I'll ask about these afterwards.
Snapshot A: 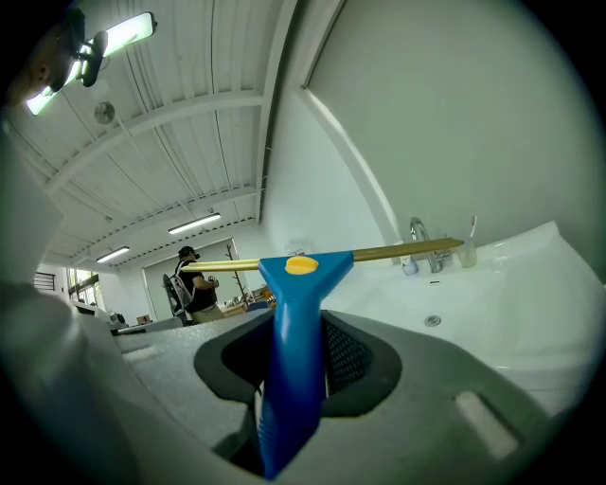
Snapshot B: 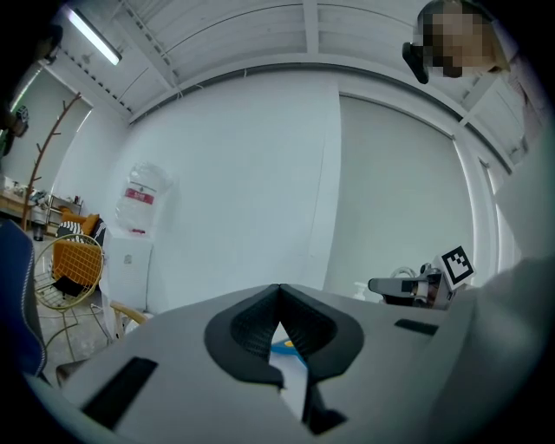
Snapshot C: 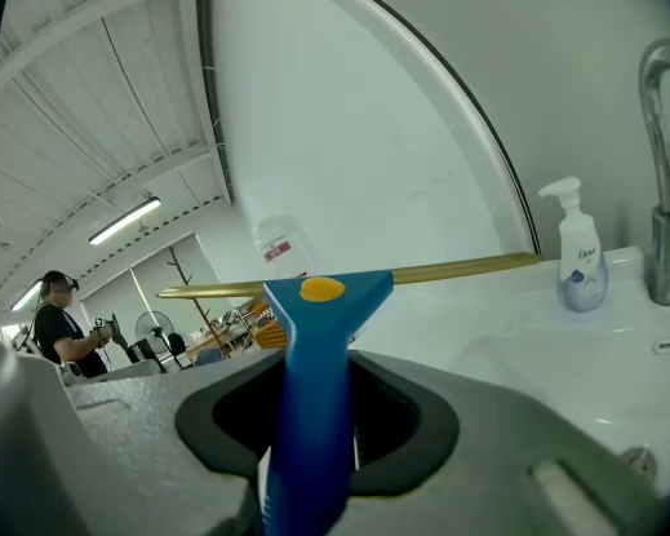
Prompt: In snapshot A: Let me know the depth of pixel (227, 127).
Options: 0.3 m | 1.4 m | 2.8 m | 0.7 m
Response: 1.4 m

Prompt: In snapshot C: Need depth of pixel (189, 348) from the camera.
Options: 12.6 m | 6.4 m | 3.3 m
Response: 3.3 m

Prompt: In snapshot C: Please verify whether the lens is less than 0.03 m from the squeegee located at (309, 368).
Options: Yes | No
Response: No

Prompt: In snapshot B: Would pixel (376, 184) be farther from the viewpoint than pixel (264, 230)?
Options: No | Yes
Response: Yes

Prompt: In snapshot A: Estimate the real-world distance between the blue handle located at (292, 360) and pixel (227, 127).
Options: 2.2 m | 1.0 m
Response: 2.2 m

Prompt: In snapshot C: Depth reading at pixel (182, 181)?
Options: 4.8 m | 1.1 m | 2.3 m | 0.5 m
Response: 2.3 m

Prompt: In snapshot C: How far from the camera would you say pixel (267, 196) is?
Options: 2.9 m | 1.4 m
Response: 1.4 m

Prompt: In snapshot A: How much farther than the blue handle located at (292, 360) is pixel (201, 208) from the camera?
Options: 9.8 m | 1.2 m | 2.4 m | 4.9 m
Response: 2.4 m

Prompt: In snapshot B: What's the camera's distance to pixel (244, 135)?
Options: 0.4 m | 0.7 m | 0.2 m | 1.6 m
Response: 0.7 m

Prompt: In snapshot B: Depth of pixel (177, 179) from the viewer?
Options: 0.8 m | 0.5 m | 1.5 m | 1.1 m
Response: 0.8 m

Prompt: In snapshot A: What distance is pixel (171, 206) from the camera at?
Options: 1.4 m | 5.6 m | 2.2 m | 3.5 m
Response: 2.2 m

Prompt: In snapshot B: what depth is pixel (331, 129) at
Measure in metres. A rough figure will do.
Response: 0.7 m

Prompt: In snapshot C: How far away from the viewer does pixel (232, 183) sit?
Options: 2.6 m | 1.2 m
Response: 2.6 m

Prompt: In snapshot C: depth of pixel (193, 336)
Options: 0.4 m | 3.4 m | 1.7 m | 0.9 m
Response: 3.4 m

